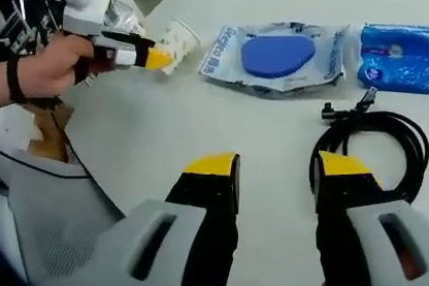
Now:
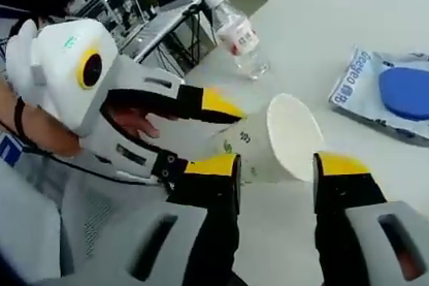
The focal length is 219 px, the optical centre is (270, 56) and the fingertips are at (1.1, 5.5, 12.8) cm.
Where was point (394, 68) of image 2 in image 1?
[256, 38]
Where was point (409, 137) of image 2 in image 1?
[267, 93]
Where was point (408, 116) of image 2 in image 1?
[267, 75]
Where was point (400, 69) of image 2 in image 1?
[261, 38]
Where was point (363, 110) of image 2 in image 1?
[226, 76]
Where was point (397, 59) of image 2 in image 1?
[259, 30]
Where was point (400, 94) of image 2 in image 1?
[259, 58]
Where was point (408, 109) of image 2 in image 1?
[266, 70]
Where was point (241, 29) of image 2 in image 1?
[129, 23]
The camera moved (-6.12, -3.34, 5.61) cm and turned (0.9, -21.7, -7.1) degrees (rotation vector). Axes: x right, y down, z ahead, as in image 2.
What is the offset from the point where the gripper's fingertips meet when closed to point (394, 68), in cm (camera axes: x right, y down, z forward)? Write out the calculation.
In image 1: (256, 38)
Lens distortion: too large to triangulate
Estimated depth ≈ 25.8 cm
Right of the camera ≈ 16.6 cm
Down from the camera ≈ 1.6 cm
Offset = (right, down, depth) - fingertips = (16.6, 1.6, 25.8) - (1.1, 5.5, 12.8) = (15.5, -3.9, 13.0) cm
If I closed now, would that point be between the fingertips? no
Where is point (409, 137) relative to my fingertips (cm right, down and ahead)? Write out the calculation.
In image 1: (267, 93)
Lens distortion: too large to triangulate
Estimated depth ≈ 18.5 cm
Right of the camera ≈ 14.8 cm
Down from the camera ≈ 8.6 cm
Offset = (right, down, depth) - fingertips = (14.8, 8.6, 18.5) - (1.1, 5.5, 12.8) = (13.7, 3.1, 5.7) cm
If I closed now, would that point be between the fingertips? no
